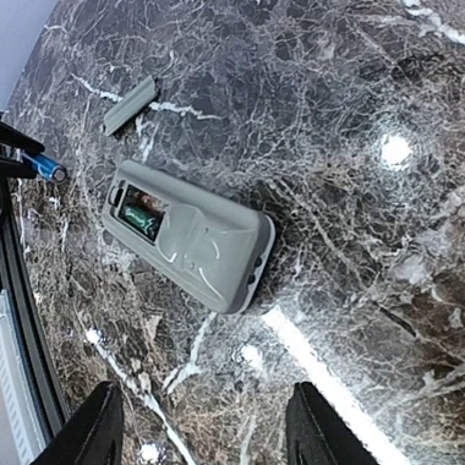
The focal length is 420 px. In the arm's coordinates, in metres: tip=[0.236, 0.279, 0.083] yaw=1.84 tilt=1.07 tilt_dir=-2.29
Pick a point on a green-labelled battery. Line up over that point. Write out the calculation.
Green-labelled battery: pixel (138, 218)
Spot straight below the gripper: (347, 377)
Gap right in the picture: about -0.109 m
Gap up in the picture: about 0.085 m
Picture right, in the arm's axes = (cos(yaw), sin(yaw)) = (cos(1.84), sin(1.84)) = (-0.266, 0.964)
Picture up, in the arm's axes = (-sin(yaw), cos(yaw)) = (-0.964, -0.266)
Move = gap right * picture right + gap up * picture up = -0.109 * (-0.266, 0.964) + 0.085 * (-0.964, -0.266) = (-0.053, -0.128) m
Goal = tip + move = (0.236, 0.279) + (-0.053, -0.128) = (0.183, 0.151) m
Distance to move = sqrt((-0.053)^2 + (-0.128)^2) = 0.139 m
Lined up to begin with (within 0.02 m)? 0.139 >= 0.02, so no
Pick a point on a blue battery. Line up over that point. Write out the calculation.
Blue battery: pixel (52, 170)
Spot straight below the gripper: (347, 377)
Gap right in the picture: about -0.113 m
Gap up in the picture: about 0.099 m
Picture right, in the arm's axes = (cos(yaw), sin(yaw)) = (cos(1.84), sin(1.84)) = (-0.266, 0.964)
Picture up, in the arm's axes = (-sin(yaw), cos(yaw)) = (-0.964, -0.266)
Move = gap right * picture right + gap up * picture up = -0.113 * (-0.266, 0.964) + 0.099 * (-0.964, -0.266) = (-0.065, -0.135) m
Goal = tip + move = (0.236, 0.279) + (-0.065, -0.135) = (0.171, 0.144) m
Distance to move = sqrt((-0.065)^2 + (-0.135)^2) = 0.150 m
Lined up to begin with (within 0.02 m)? 0.150 >= 0.02, so no
